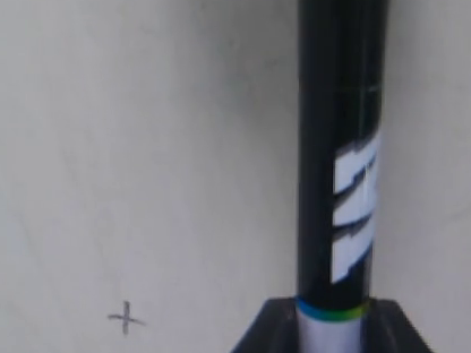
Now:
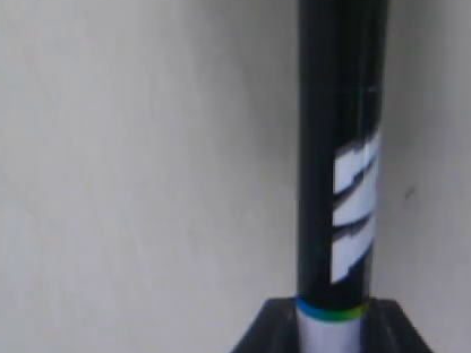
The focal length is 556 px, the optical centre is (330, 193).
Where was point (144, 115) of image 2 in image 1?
out of view
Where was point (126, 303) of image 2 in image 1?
[52, 109]
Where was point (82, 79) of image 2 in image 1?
out of view
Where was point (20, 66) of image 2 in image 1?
out of view
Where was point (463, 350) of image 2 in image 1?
[426, 180]
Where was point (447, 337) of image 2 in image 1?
[410, 164]
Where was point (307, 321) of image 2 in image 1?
moved
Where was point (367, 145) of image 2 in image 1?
moved
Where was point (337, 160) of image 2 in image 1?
moved
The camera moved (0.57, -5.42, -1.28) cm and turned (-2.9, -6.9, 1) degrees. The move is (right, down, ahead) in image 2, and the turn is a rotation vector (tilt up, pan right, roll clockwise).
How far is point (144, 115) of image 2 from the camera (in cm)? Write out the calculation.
Match in image 1: out of view, so can't triangulate
Depth ≈ 13.1 cm
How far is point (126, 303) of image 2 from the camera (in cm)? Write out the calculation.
Match in image 1: (52, 109)
Lens distortion: small
Corrected for the turn = (52, 109) rotated by (2.9, 6.9, -1) degrees = (128, 89)
Parallax in y = 89 - 303 = -214 px
Pixels from centre = 89 - 193 = -104 px
Depth = (focal length × move down - pixels from centre × move ahead) / parallax = (556 × (-5.42) - (-104) × (-1.28)) / (-214) = (-3013.52 - 133.12) / (-214) = -3146.64 / (-214) = 14.7 cm
